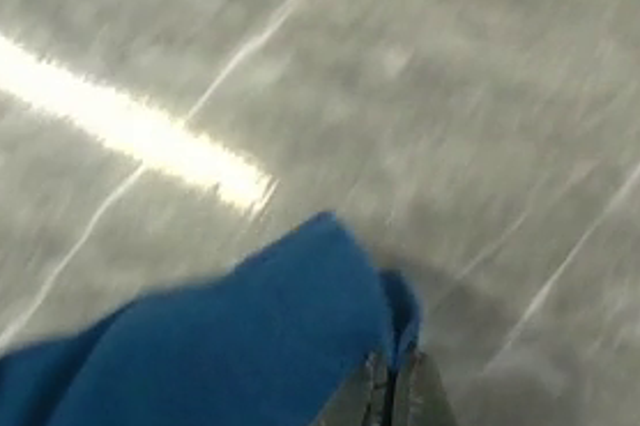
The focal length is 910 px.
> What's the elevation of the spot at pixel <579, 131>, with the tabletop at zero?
roughly 0 mm
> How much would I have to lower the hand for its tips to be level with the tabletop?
roughly 121 mm
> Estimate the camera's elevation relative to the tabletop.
roughly 271 mm
